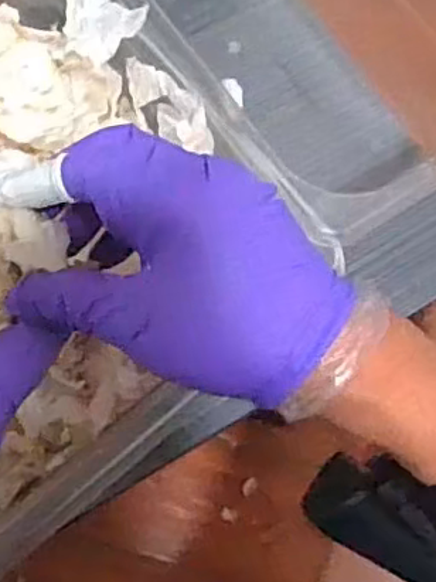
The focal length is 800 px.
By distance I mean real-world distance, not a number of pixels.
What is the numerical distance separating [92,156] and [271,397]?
0.382 ft

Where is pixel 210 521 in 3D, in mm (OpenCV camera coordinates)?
(-12, 256, 925)

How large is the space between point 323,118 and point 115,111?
15.9 cm

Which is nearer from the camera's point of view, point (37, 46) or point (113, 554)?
point (37, 46)

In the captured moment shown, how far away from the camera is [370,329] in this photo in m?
0.319

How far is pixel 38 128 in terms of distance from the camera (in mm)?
421

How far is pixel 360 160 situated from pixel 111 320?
0.275 meters

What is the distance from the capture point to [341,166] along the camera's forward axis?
21.06 inches

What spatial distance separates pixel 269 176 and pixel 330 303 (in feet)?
0.370

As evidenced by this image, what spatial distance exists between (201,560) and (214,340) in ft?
2.185

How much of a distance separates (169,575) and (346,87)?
60.4 cm

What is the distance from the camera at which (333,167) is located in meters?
0.536

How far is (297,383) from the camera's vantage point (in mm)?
311

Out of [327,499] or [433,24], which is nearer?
[327,499]

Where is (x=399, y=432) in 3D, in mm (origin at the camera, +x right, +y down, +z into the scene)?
(67, 52, 319)

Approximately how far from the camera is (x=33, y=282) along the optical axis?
0.319m

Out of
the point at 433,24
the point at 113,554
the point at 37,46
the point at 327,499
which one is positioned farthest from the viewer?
the point at 113,554

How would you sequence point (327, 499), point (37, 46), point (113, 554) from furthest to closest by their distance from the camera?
1. point (113, 554)
2. point (37, 46)
3. point (327, 499)

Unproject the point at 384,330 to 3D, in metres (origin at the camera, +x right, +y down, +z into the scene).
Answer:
(0.063, 0.014, 0.324)

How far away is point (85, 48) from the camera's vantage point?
0.410 metres

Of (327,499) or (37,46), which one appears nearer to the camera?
(327,499)

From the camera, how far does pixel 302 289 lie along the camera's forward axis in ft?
1.035

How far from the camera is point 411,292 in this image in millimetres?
496
